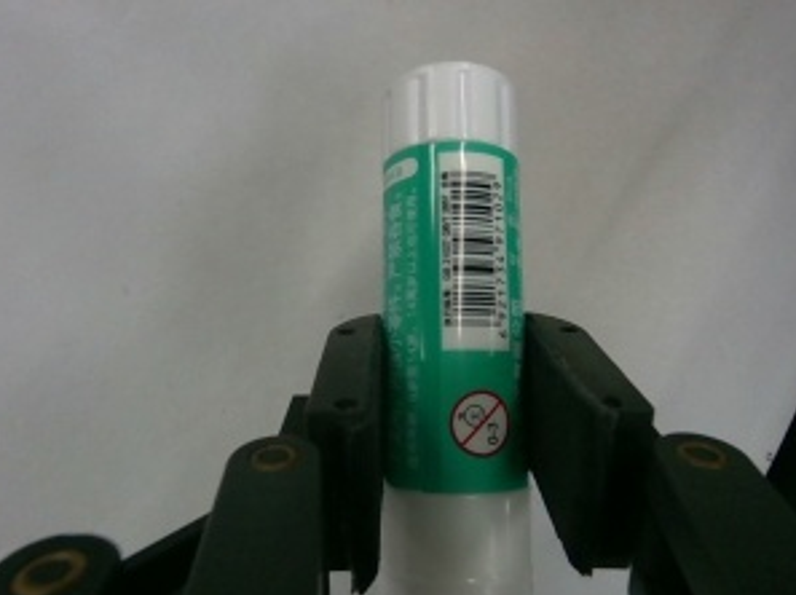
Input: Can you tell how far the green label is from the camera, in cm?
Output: 8.2 centimetres.
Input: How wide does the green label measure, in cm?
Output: 2.0 centimetres.
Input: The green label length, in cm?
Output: 4.9 centimetres.
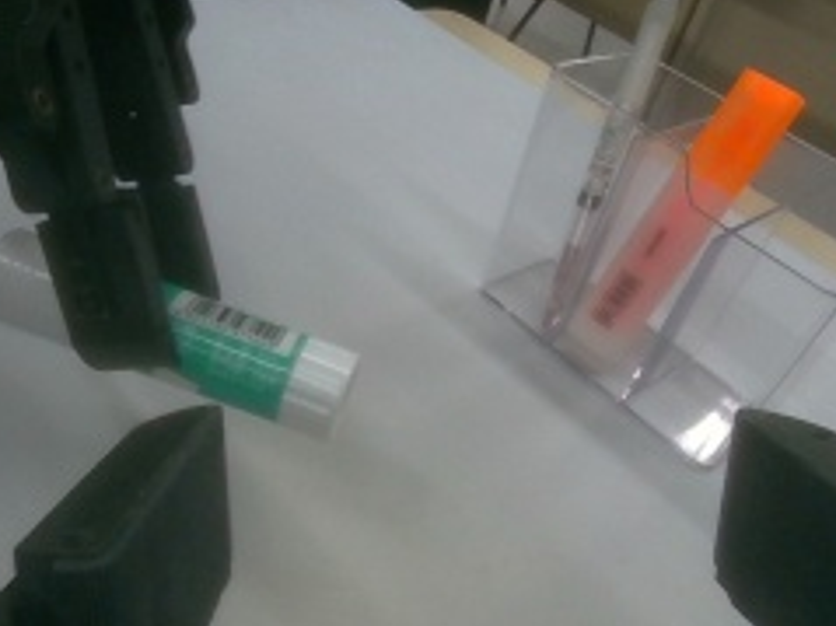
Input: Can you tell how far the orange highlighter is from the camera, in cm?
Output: 26.7 centimetres.
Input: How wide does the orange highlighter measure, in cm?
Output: 2.0 centimetres.
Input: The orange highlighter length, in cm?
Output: 12.0 centimetres.
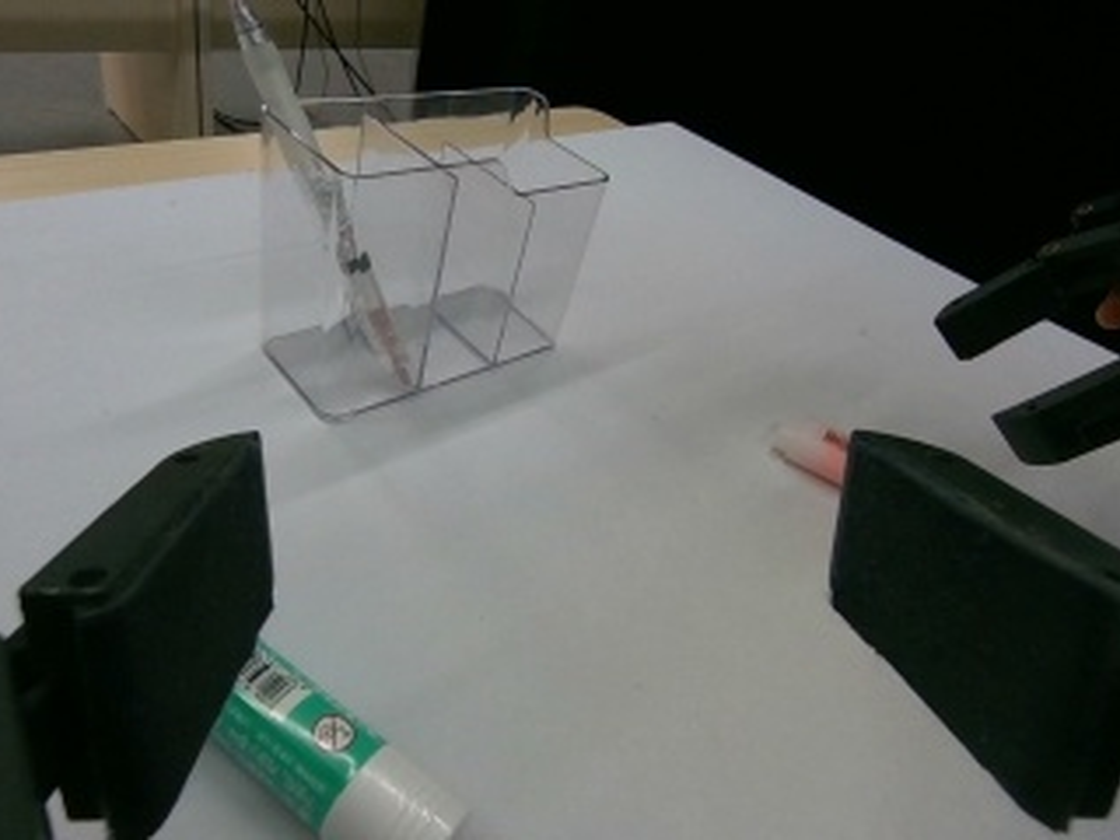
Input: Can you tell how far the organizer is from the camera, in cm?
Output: 25.2 centimetres.
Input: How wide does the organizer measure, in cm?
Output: 13.2 centimetres.
